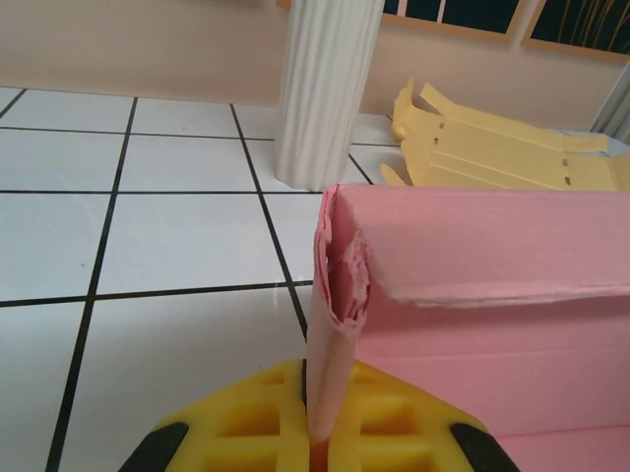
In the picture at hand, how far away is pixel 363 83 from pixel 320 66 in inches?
1.48

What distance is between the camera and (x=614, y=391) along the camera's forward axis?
5.70 inches

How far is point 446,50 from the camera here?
1.688ft

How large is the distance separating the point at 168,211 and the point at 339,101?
5.36 inches

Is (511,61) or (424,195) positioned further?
(511,61)

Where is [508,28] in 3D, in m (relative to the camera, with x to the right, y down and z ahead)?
(0.264, -0.284, 0.520)

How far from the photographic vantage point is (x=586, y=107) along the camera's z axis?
2.089 feet

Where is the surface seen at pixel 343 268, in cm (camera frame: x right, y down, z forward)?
(0.5, 0.5, 6.4)

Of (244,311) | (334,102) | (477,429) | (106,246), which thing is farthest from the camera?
(334,102)

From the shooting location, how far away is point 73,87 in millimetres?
416

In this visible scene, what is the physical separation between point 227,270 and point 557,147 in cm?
44.3

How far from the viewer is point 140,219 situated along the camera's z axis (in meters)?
0.242

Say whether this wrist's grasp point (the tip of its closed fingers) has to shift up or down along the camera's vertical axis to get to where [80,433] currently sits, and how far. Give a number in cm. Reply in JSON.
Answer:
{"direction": "down", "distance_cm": 3.5}

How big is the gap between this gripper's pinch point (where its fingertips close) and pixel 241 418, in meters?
0.027

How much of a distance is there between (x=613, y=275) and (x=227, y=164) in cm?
29.3

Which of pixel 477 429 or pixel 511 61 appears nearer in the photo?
pixel 477 429

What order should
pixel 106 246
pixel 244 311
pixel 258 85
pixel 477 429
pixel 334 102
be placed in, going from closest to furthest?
pixel 477 429 → pixel 244 311 → pixel 106 246 → pixel 334 102 → pixel 258 85

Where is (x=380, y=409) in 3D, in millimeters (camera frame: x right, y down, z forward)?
(12, 31, 70)

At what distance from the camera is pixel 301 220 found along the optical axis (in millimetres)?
272

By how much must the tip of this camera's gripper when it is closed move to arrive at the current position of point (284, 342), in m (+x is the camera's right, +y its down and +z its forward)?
(-0.015, 0.015, 0.090)

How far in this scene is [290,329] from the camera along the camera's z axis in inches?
7.51

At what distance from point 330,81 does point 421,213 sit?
0.209m

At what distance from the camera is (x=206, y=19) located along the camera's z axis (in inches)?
16.53

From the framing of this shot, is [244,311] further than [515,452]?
Yes

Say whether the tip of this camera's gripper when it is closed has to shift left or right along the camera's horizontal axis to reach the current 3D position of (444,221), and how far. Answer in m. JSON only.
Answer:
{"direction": "right", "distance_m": 0.022}

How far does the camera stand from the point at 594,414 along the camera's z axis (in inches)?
5.87

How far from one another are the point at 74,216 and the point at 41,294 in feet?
0.216
